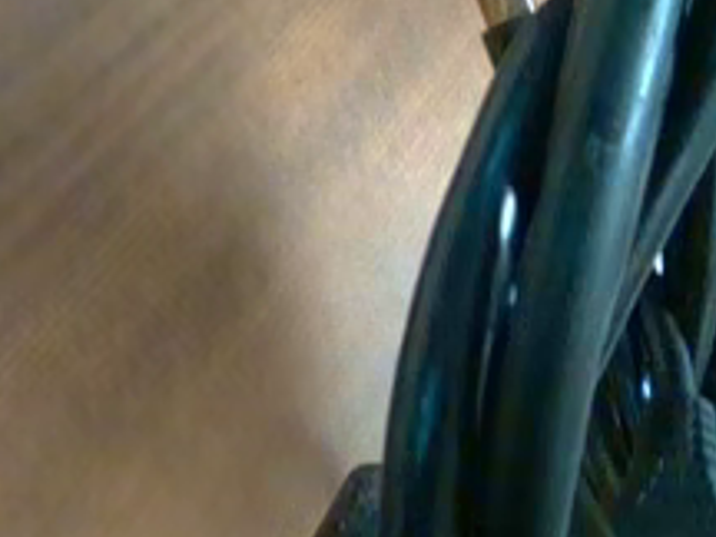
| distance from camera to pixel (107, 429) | 31.0 cm |
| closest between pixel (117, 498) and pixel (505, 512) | pixel (505, 512) |
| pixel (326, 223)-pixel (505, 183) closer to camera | pixel (505, 183) |
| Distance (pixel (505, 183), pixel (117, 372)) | 24.7 cm |
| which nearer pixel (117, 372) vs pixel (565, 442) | pixel (565, 442) |
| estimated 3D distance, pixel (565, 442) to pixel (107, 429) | 24.6 cm |
